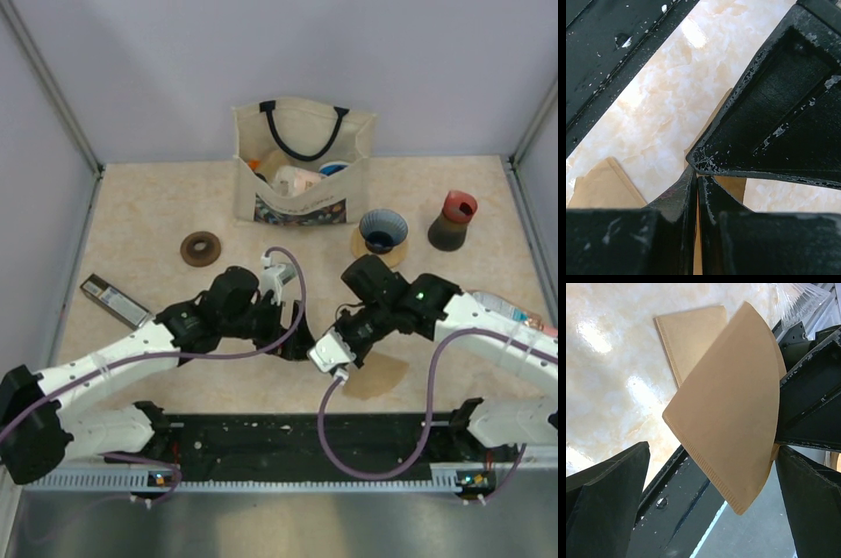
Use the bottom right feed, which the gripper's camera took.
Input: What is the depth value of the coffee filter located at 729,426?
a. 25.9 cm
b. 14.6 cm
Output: b.
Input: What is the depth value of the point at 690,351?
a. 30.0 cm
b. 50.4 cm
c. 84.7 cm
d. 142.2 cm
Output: a.
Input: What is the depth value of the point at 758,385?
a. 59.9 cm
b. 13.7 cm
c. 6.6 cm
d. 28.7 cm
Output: b.
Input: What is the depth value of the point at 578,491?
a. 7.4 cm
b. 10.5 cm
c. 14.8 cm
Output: a.
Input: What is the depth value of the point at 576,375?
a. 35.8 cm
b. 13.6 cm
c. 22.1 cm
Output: c.
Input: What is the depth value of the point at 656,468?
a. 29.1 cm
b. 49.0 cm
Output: a.
